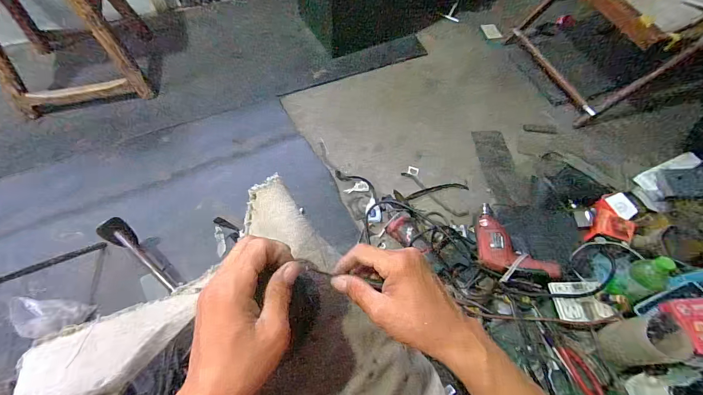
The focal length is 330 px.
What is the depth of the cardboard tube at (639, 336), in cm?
63.0
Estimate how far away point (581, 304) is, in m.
0.669
